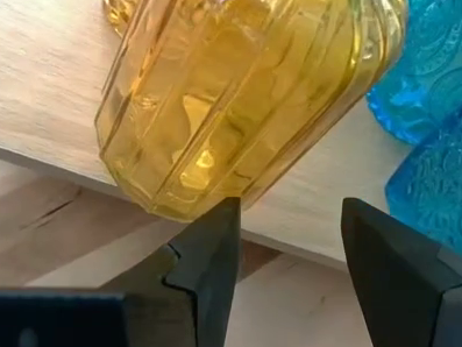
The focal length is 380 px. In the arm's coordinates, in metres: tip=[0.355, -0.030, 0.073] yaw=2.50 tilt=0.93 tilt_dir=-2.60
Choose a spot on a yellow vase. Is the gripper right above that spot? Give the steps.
Yellow vase: pixel (263, 39)
Where the gripper would land: (242, 244)
Offset right in the image ≈ -0.030 m (measured parallel to the ground, though from here the point appears right of the landing spot)
Offset up in the image ≈ 0.020 m
Image right, in the arm's axes = (cos(yaw), sin(yaw)) = (cos(2.50), sin(2.50)) = (-0.801, 0.598)
Image up, in the arm's axes = (-sin(yaw), cos(yaw)) = (-0.598, -0.801)
Move = offset right · image right + offset up · image up = -0.030 · (-0.801, 0.598) + 0.020 · (-0.598, -0.801) = (0.012, -0.034) m
Target = tip + move = (0.355, -0.030) + (0.012, -0.034) = (0.367, -0.064) m
Distance to move = √(0.012² + (-0.034)²) = 0.036 m
Lined up (within 0.02 m)? 0.036 ≥ 0.02, so no
